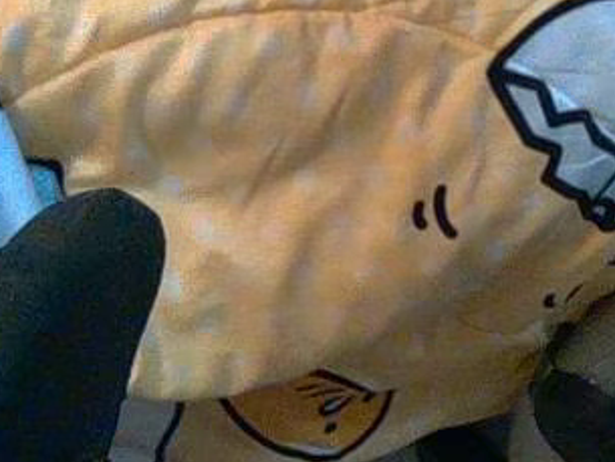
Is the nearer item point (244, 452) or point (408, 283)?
point (408, 283)

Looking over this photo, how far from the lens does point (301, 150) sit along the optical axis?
351 mm

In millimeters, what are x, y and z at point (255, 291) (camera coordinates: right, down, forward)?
(-23, 27, 374)

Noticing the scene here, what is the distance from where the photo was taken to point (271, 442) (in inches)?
24.24

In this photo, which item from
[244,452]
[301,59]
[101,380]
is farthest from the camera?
[244,452]

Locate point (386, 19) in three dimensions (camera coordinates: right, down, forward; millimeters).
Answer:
(33, -87, 334)

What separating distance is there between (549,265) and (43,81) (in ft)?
0.846

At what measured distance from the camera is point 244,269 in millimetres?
370

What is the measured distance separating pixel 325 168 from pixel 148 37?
91mm

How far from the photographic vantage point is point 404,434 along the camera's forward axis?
25.36 inches

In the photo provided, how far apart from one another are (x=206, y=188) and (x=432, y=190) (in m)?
0.098

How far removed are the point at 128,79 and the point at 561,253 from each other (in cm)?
22.8

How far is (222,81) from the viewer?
33.2 centimetres

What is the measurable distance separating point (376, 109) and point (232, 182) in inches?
2.72

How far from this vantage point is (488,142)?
13.84 inches

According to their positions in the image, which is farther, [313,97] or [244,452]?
[244,452]

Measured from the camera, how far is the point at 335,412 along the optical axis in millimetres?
615

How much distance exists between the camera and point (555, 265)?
1.383 ft

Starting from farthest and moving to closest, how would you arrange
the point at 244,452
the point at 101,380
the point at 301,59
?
1. the point at 244,452
2. the point at 301,59
3. the point at 101,380

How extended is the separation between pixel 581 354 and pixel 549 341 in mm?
24

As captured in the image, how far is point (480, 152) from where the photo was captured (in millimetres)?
353

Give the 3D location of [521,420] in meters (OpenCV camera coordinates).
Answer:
(0.164, 0.144, 0.634)

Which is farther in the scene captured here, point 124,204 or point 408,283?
point 408,283
